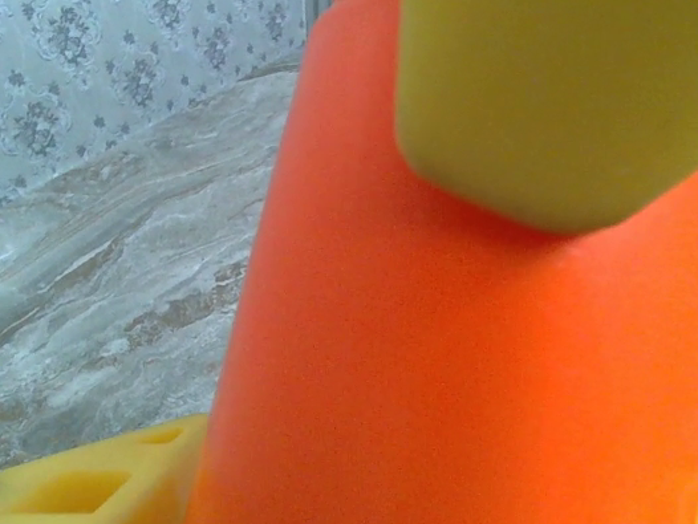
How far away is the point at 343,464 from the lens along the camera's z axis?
5.0 cm

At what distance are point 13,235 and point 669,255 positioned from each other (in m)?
0.47

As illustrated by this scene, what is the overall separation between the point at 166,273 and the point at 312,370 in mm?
365

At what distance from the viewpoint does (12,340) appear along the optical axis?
347 millimetres

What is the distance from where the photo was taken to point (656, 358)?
0.05 m

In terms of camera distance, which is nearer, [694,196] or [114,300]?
[694,196]

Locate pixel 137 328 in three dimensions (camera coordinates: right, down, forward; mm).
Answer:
(-140, 44, 355)

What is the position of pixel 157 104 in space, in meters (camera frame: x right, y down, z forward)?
(-0.208, -0.172, 0.574)

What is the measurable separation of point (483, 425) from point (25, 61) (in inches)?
20.40

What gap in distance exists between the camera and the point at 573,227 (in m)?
0.04

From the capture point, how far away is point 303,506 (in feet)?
0.17

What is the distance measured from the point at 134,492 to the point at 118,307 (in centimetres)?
33.1

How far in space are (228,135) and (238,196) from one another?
107 mm

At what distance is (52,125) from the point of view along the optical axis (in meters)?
0.48

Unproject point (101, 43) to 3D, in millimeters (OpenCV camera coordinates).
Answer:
(-231, -205, 493)

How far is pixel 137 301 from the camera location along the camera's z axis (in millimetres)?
372

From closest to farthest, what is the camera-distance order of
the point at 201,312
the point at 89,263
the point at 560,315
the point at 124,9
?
the point at 560,315
the point at 201,312
the point at 89,263
the point at 124,9

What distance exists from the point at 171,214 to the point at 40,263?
0.10 metres

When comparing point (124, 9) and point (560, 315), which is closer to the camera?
point (560, 315)

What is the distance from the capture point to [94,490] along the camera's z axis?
7.0 cm

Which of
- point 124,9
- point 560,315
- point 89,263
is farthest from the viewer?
point 124,9

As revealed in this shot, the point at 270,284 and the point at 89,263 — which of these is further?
the point at 89,263

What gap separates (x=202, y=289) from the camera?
0.38 metres
